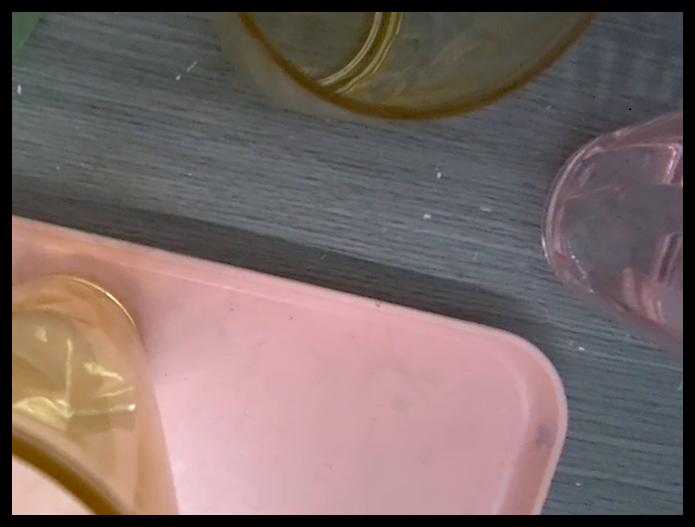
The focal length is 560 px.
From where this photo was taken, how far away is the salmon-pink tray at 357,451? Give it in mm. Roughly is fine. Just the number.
229
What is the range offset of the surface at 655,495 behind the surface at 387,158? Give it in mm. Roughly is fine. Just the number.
59
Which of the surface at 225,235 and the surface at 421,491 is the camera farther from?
surface at 421,491
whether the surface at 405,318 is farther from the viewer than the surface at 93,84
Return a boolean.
True
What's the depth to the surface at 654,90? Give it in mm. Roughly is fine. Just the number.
243
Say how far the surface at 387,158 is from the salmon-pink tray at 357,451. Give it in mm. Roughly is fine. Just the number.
106
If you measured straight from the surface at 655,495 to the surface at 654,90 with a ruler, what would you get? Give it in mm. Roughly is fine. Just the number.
149
